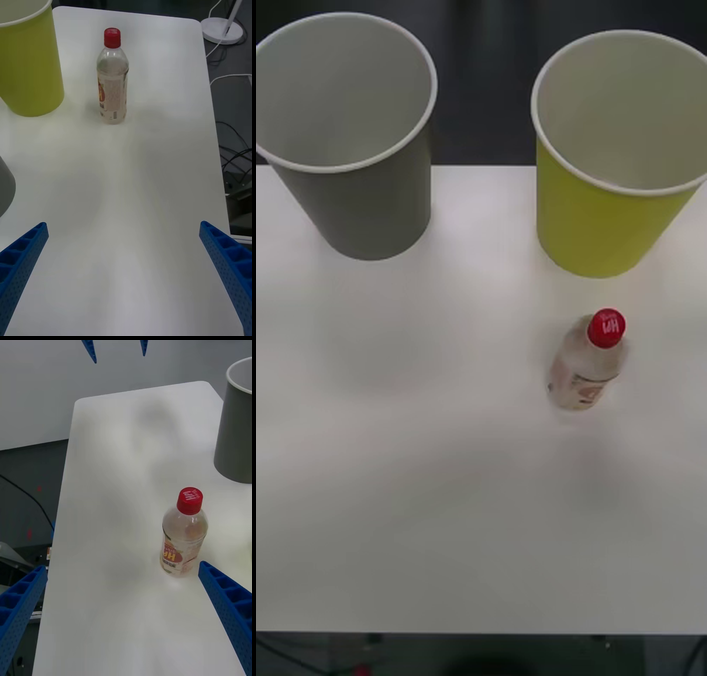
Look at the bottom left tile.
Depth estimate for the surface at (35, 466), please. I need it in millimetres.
roughly 1968 mm
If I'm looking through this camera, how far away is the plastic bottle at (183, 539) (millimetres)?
roughly 297 mm
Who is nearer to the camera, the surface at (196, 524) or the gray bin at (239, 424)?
the surface at (196, 524)
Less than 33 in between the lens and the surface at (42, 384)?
no
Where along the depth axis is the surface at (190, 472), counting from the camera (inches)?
roughly 23.0 in
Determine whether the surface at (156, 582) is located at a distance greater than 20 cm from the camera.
yes
